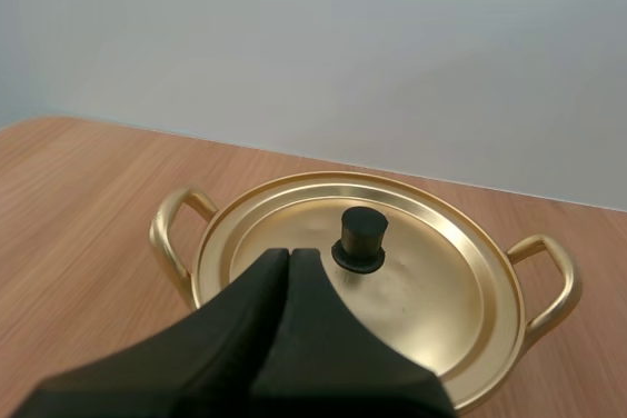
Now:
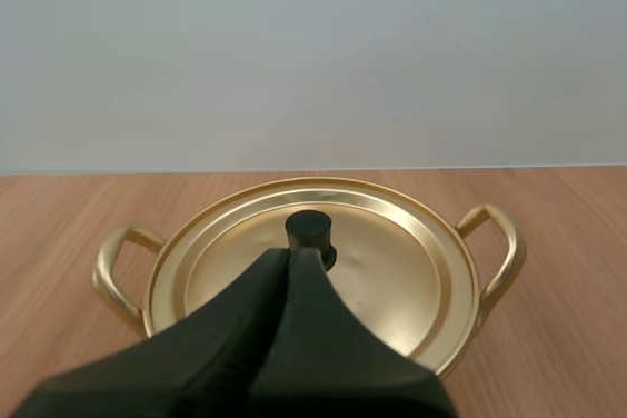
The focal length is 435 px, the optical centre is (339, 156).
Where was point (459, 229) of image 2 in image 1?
[509, 256]
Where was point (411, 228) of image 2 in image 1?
[461, 246]
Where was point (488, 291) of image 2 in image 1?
[534, 325]
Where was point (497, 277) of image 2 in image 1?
[546, 312]
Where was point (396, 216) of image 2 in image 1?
[447, 230]
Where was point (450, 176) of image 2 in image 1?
[496, 198]
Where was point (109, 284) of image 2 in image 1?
[165, 242]
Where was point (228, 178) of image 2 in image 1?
[275, 157]
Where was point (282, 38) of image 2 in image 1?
[357, 30]
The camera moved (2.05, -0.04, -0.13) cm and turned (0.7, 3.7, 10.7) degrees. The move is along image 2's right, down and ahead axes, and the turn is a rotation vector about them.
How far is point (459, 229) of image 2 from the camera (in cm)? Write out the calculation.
Match in image 1: (509, 256)
Lens distortion: small
Corrected for the turn = (509, 256) rotated by (-0.7, -3.7, -10.7) degrees = (493, 229)
Disparity in x = 493 − 459 = 34 px
Pixels from centre = 493 − 339 = 154 px
Depth = (focal length × move right − pixels from centre × move ahead) / disparity = (435 × 2.05 − 154 × (-0.13)) / 34 = (891.75 − (-20.02)) / 34 = 911.77 / 34 = 26.8 cm
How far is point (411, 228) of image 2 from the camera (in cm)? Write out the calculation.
Match in image 1: (461, 246)
Lens distortion: small
Corrected for the turn = (461, 246) rotated by (-0.7, -3.7, -10.7) degrees = (446, 229)
Disparity in x = 446 − 411 = 35 px
Pixels from centre = 446 − 339 = 107 px
Depth = (focal length × move right − pixels from centre × move ahead) / disparity = (435 × 2.05 − 107 × (-0.13)) / 35 = (891.75 − (-13.91)) / 35 = 905.66 / 35 = 25.9 cm
